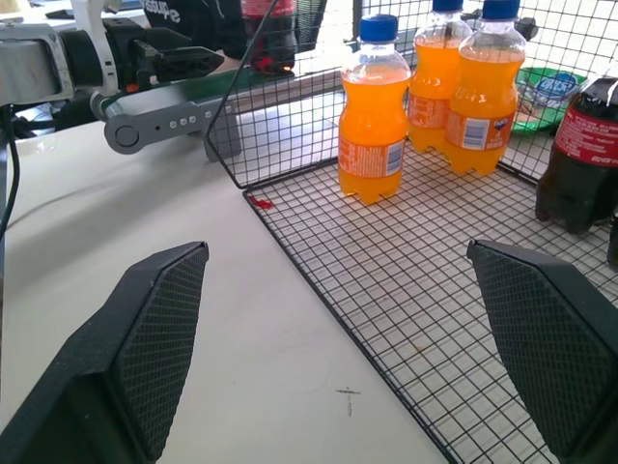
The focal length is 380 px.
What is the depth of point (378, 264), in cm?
32.1
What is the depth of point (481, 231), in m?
0.344
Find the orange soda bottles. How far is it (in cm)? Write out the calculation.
Pixel: (373, 122)
Opposite edges: (344, 107), (403, 111)
Apparent span = sqrt((403 - 344)**2 + (111 - 107)**2) = 59 px
True span ~ 5.2 cm
Depth = focal length * true span / apparent span = 380 * 5.2 / 59 = 33.5 cm
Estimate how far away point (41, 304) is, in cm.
30.3
